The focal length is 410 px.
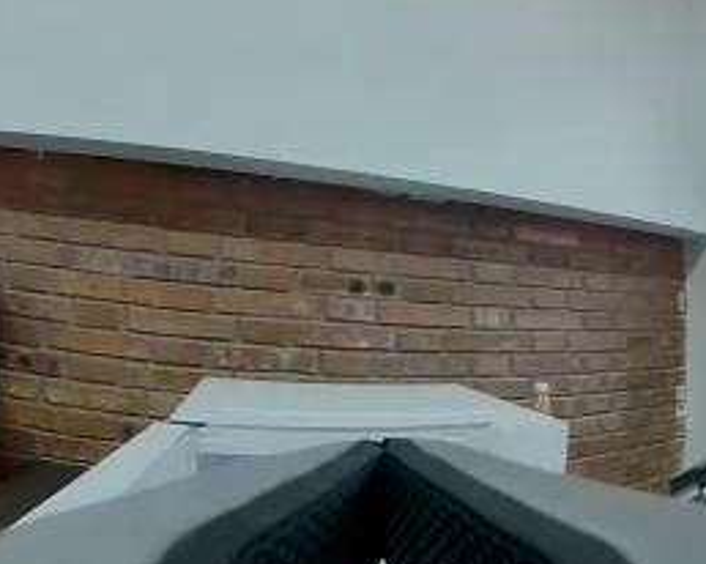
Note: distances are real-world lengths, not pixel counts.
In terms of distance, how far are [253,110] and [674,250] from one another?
4.465 ft

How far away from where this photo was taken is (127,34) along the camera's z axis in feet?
2.509

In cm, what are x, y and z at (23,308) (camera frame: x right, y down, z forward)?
(-73.9, 6.9, 80.7)

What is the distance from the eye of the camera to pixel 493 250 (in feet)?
3.358

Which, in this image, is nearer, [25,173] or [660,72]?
[25,173]

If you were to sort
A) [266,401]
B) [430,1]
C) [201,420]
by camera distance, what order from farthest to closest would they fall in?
[430,1]
[266,401]
[201,420]

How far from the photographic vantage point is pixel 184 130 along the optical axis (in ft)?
2.544

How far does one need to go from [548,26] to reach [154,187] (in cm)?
114.3

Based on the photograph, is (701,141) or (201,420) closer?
(201,420)

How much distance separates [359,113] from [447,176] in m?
0.237

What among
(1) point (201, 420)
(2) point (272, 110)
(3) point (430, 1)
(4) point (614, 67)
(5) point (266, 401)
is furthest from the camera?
(4) point (614, 67)

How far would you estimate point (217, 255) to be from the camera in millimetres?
897

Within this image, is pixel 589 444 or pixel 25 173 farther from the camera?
pixel 589 444

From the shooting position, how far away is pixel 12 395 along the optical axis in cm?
78.8

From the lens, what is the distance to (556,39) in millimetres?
980

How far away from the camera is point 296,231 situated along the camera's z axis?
0.934m

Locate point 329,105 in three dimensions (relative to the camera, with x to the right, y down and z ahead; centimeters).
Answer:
(-5.3, -37.7, 83.6)

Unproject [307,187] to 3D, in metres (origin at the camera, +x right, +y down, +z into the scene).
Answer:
(-0.107, -0.220, 0.947)

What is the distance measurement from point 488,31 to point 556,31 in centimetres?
24.8

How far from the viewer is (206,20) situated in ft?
2.627

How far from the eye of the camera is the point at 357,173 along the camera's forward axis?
2.793ft

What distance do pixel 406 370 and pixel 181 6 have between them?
98.7cm

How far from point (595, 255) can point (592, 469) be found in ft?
2.037
